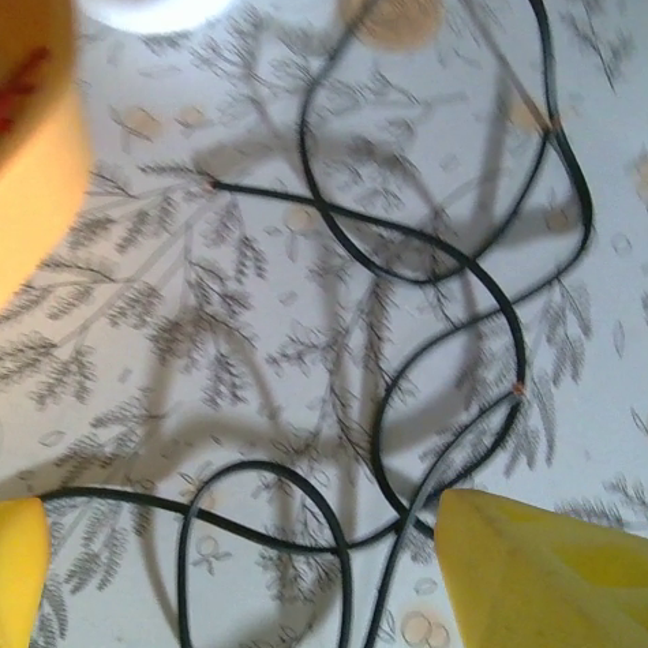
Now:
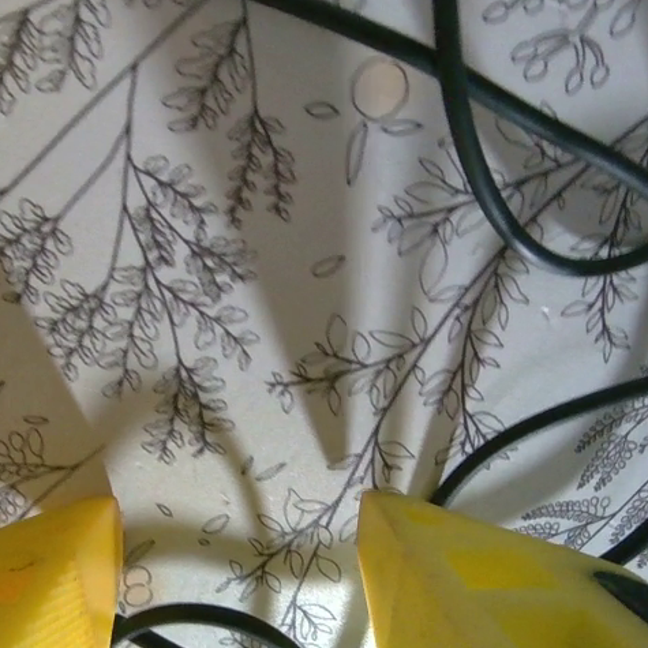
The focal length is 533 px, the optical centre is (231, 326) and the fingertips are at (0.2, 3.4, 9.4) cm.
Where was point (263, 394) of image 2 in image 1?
[265, 367]
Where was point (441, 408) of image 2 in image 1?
[366, 368]
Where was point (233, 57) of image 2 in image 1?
[231, 216]
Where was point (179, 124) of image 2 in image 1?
[209, 244]
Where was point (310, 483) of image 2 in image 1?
[299, 418]
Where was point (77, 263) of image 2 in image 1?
[166, 307]
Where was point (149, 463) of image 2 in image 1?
[206, 410]
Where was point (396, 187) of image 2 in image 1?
[314, 259]
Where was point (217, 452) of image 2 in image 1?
[244, 402]
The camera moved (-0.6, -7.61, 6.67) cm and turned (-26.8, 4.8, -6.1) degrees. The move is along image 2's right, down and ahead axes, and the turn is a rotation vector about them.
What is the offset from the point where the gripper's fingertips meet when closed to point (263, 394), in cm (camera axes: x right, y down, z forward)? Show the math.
In image 1: (265, 367)
Lens distortion: small
Without the rotation = (265, 367) rotated by (26.8, -4.8, 6.1) degrees = (230, 108)
Shift in y = 108 - 394 = -286 px
Pixels from centre = 108 - 326 = -218 px
Depth = (focal length * move down - pixels from centre * move ahead) / shift = (533 * (-7.61) - (-218) * 6.67) / (-286) = (-4056.13 - (-1454.06)) / (-286) = -2602.07 / (-286) = 9.1 cm
Right of the camera = (x - centre x) * depth / focal length = (263 - 231) * 9.1 / 533 = 0.5 cm
Down from the camera = (y - centre y) * depth / focal length = (394 - 326) * 9.1 / 533 = 1.2 cm
Offset = (right, down, depth) - fingertips = (0.5, 1.2, 9.1) - (0.2, 3.4, 9.4) = (0.3, -2.2, -0.3) cm
Between the fingers? no
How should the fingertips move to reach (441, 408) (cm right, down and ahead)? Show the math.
In image 1: (366, 368)
Lens distortion: small
Without the rotation = (366, 368) rotated by (26.8, -4.8, 6.1) degrees = (335, 123)
Shift in y = 123 - 408 = -285 px
Pixels from centre = 123 - 326 = -203 px
Depth = (focal length * move down - pixels from centre * move ahead) / shift = (533 * (-7.61) - (-203) * 6.67) / (-285) = (-4056.13 - (-1354.01)) / (-285) = -2702.12 / (-285) = 9.5 cm
Right of the camera = (x - centre x) * depth / focal length = (441 - 231) * 9.5 / 533 = 3.7 cm
Down from the camera = (y - centre y) * depth / focal length = (408 - 326) * 9.5 / 533 = 1.5 cm
Offset = (right, down, depth) - fingertips = (3.7, 1.5, 9.5) - (0.2, 3.4, 9.4) = (3.5, -1.9, 0.1) cm
Between the fingers? maybe
